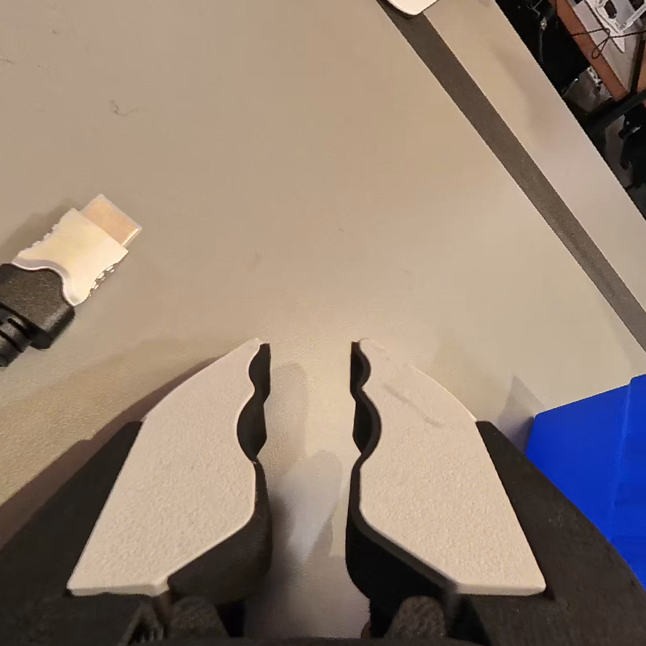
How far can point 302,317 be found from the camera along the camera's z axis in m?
0.178

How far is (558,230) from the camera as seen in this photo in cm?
34.9

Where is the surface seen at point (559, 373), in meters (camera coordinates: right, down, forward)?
(0.148, 0.035, 0.276)

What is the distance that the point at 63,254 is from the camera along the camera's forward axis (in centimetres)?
12.2

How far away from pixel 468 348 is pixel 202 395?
0.169m

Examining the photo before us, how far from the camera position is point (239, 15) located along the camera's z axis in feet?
0.733

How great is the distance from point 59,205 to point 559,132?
0.429 m

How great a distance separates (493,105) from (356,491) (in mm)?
363

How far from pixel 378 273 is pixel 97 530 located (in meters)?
0.170

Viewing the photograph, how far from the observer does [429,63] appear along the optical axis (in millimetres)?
319

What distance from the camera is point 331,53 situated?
0.843 ft

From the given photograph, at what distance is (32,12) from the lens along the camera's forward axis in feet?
0.529

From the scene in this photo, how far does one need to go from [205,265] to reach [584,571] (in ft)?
0.462

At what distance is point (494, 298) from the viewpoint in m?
0.263

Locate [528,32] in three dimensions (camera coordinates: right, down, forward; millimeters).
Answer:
(580, -802, 1360)

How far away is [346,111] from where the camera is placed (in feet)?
0.806

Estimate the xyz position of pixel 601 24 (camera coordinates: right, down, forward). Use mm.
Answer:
(793, -833, 1379)

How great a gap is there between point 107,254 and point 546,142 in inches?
15.27
